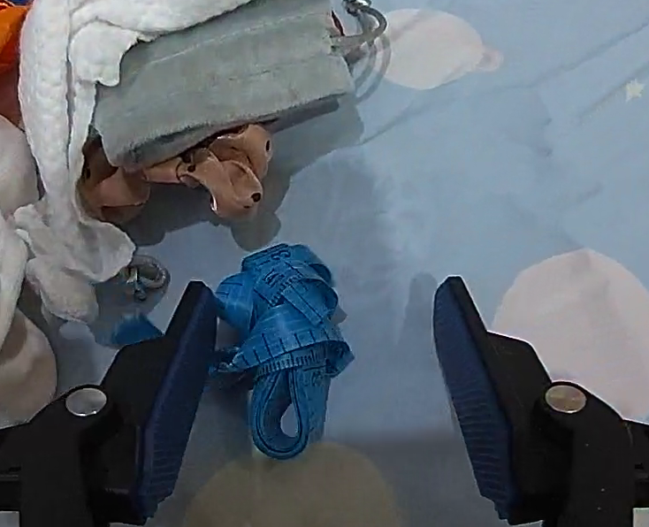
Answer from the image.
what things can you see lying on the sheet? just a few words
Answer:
measuring tape, drawstring pouch, scrunchie, white cloth
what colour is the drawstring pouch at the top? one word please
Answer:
grey
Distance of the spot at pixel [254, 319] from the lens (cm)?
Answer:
12.5
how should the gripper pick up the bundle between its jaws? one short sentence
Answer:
close gently around the thick wrapped middle so it doesn't unravel.
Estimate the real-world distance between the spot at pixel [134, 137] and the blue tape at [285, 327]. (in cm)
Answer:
5.7
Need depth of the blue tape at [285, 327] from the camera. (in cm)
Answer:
12.0
